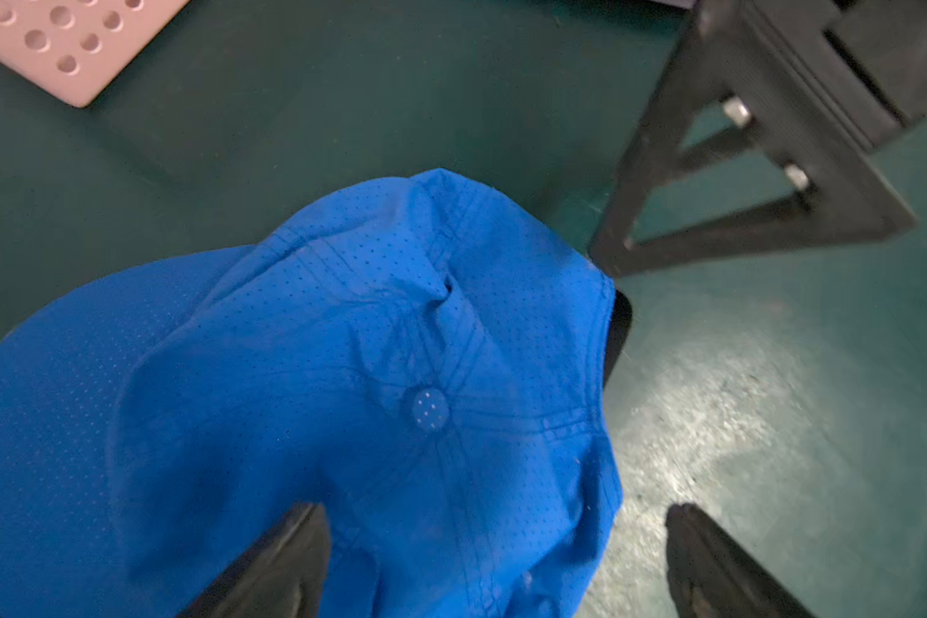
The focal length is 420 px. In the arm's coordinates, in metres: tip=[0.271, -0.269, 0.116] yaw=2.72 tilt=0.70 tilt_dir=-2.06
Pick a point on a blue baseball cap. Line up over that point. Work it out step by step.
Blue baseball cap: at (362, 366)
Where the gripper would land: (487, 480)
Offset right in the image: about -0.047 m
Offset up in the image: about 0.037 m
Image right, in the arm's axes = (cos(yaw), sin(yaw)) = (cos(2.72), sin(2.72)) = (-0.912, 0.409)
Image up, in the arm's axes = (-sin(yaw), cos(yaw)) = (-0.409, -0.912)
Move = offset right * image right + offset up * image up = -0.047 * (-0.912, 0.409) + 0.037 * (-0.409, -0.912) = (0.028, -0.053) m
Goal = tip + move = (0.271, -0.269) + (0.028, -0.053) = (0.299, -0.322) m
Length of the move = sqrt(0.028^2 + (-0.053)^2) = 0.060 m
Lined up to begin with (within 0.02 m)? 0.060 >= 0.02, so no
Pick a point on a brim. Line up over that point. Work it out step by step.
Brim: at (22, 462)
Where the gripper would land: (487, 480)
Offset right in the image: about -0.196 m
Offset up in the image: about 0.001 m
Image right, in the arm's axes = (cos(yaw), sin(yaw)) = (cos(2.72), sin(2.72)) = (-0.912, 0.409)
Image up, in the arm's axes = (-sin(yaw), cos(yaw)) = (-0.409, -0.912)
Move = offset right * image right + offset up * image up = -0.196 * (-0.912, 0.409) + 0.001 * (-0.409, -0.912) = (0.178, -0.081) m
Goal = tip + move = (0.271, -0.269) + (0.178, -0.081) = (0.449, -0.350) m
Length of the move = sqrt(0.178^2 + (-0.081)^2) = 0.196 m
Lined up to begin with (within 0.02 m)? 0.196 >= 0.02, so no
